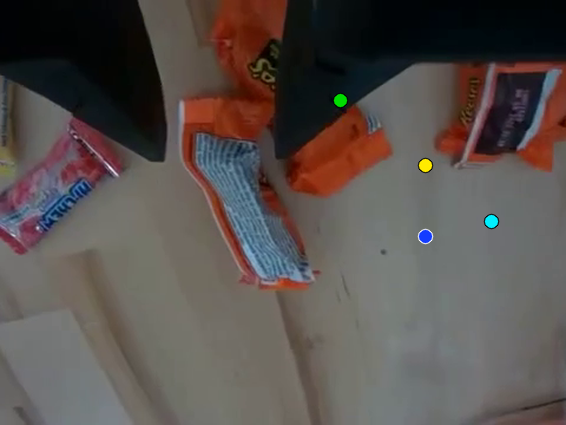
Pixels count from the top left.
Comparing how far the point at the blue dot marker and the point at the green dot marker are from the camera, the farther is the point at the blue dot marker.
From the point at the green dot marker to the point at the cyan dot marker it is 5 in.
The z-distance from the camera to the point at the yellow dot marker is 6 in.
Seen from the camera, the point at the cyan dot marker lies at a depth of 7 in.
